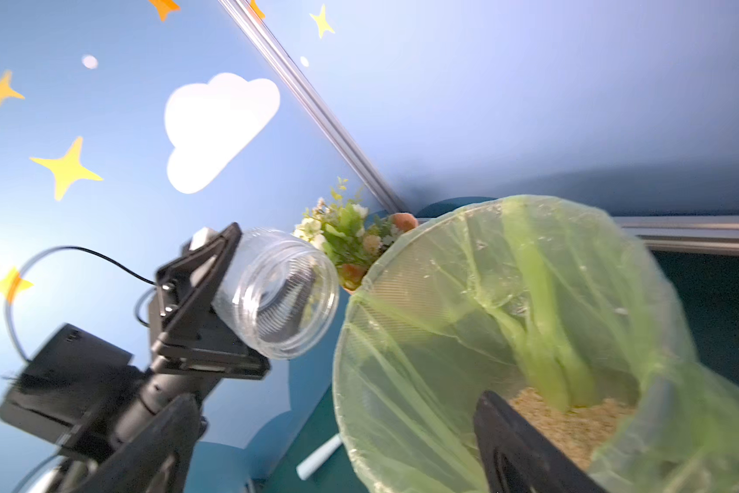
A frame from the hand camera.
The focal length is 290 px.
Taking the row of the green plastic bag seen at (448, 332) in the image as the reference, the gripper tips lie below it.
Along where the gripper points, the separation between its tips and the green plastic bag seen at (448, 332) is 0.244 m.
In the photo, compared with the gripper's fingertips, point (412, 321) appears higher.
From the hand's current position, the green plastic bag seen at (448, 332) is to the right.
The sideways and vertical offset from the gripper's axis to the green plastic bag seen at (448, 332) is 0.159 m right and 0.188 m down.
